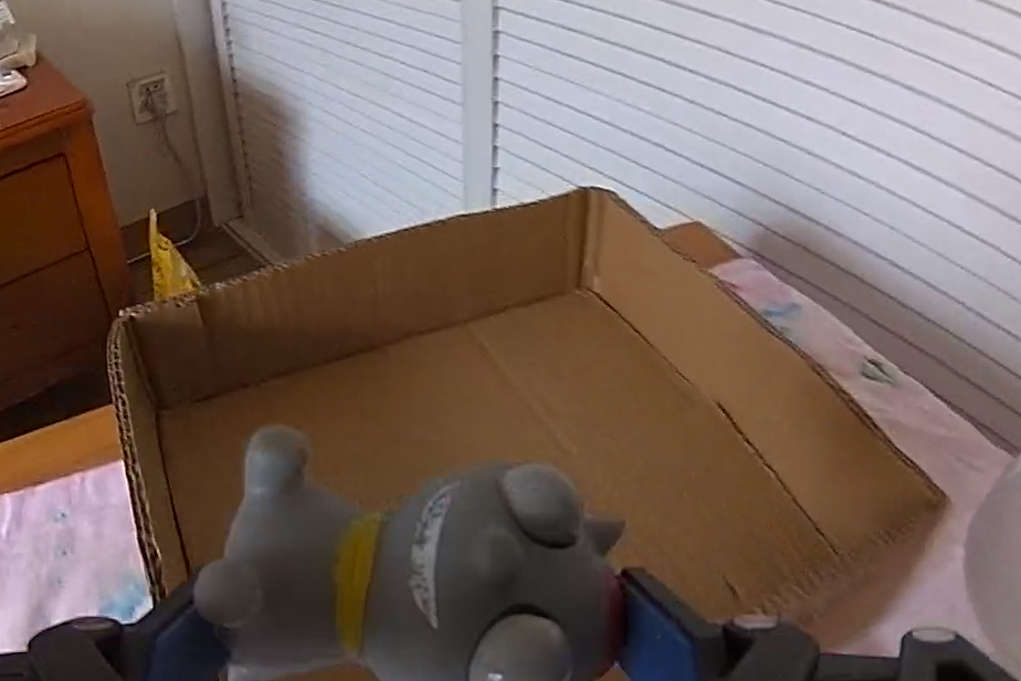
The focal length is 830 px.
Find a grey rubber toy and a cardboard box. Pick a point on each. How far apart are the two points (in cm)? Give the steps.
Grey rubber toy: at (475, 594), depth ~ 12.0 cm
Cardboard box: at (548, 329), depth ~ 42.2 cm
Difference across the image ~ 8.1 cm
Depth difference = 42.2 - 12.0 = 30.2 cm
Straight-line distance = sqrt(difference across the image**2 + depth difference**2) = sqrt(8.1**2 + 30.2**2) = 31.3 cm
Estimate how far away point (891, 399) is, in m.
0.385
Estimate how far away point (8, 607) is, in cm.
31.4
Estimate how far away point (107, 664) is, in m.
0.087
